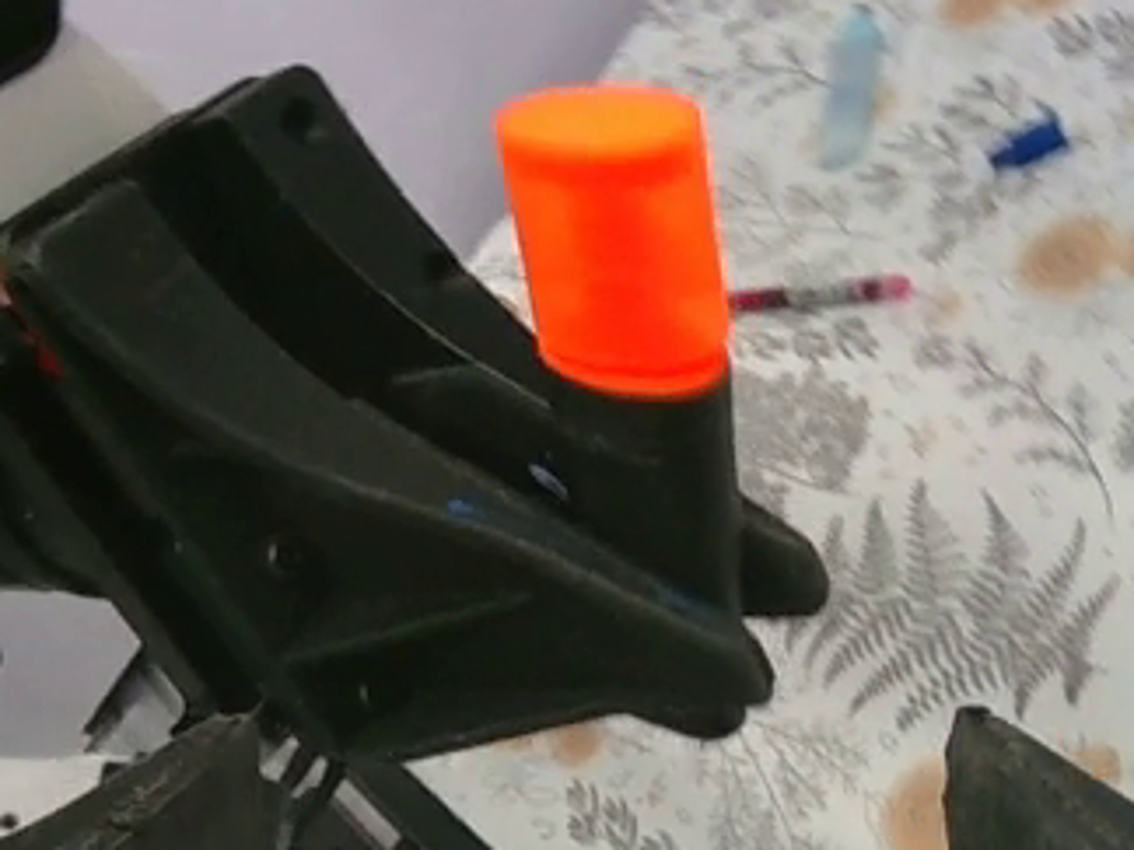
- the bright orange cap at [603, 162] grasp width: 24 mm
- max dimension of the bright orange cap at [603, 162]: 38 mm
